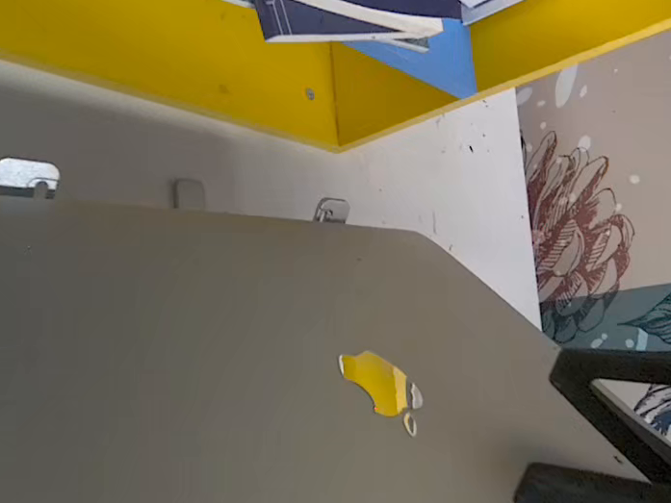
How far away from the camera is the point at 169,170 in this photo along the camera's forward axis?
0.43m

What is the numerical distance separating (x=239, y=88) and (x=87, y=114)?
0.12 m

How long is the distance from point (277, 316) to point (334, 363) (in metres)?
0.03

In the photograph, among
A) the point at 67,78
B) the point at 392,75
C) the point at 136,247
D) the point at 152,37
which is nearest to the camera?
the point at 136,247

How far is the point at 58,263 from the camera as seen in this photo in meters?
0.20

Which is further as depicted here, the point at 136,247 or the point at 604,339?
the point at 604,339

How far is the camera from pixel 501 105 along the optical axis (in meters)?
0.81

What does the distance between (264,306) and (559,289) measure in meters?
0.69

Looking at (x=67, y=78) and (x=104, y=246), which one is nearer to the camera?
(x=104, y=246)

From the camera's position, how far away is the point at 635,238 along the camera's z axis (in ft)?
2.59

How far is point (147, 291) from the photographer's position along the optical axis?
0.21 meters

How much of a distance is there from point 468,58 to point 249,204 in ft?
0.60

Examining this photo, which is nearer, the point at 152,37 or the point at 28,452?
the point at 28,452

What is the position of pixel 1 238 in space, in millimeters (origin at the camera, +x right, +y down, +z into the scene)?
(-98, -3, 199)

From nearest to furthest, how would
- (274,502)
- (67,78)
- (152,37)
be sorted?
(274,502) < (67,78) < (152,37)

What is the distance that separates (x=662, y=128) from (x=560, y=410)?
0.62 meters

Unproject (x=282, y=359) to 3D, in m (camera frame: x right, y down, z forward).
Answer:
(-0.017, 0.033, 0.215)

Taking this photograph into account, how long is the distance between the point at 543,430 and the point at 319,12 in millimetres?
205

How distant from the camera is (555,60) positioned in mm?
416

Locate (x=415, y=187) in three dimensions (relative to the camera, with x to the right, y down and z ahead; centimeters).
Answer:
(8.0, -5.9, 63.4)

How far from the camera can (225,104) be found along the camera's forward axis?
459 mm

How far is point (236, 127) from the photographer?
476 millimetres

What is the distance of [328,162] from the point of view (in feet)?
1.79
